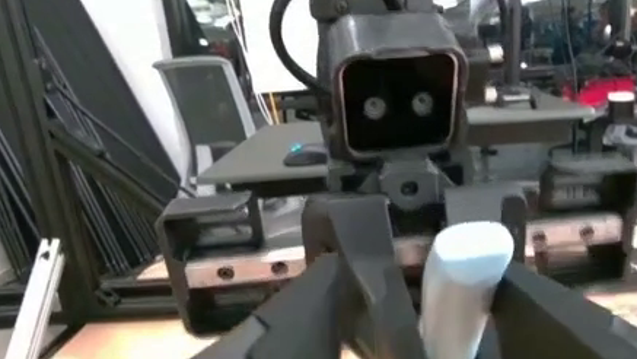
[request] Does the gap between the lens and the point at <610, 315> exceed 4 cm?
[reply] Yes.
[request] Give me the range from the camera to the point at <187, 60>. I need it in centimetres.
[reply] Around 207.3 cm.
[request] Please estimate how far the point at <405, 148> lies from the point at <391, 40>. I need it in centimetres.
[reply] Around 4.5 cm.
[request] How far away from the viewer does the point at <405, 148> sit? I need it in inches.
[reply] Around 7.6 in.
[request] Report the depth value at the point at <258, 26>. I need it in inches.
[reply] Around 118.0 in.
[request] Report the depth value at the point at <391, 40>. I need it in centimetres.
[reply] Around 17.0 cm.
